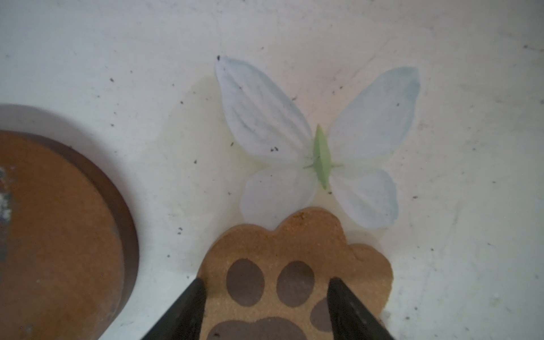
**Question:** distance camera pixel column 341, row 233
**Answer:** The distance between the camera and pixel column 341, row 233 comes out to 10.1 centimetres.

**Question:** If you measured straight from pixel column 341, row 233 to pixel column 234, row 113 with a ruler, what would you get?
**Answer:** Straight-line distance, pixel column 341, row 233 to pixel column 234, row 113: 8.1 centimetres.

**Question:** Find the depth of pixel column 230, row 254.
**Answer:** The depth of pixel column 230, row 254 is 9.8 centimetres.

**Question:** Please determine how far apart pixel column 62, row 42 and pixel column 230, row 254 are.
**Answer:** The estimated distance from pixel column 230, row 254 to pixel column 62, row 42 is 12.1 centimetres.

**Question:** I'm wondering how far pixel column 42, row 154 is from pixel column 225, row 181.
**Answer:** The vector from pixel column 225, row 181 to pixel column 42, row 154 has a length of 7.8 centimetres.

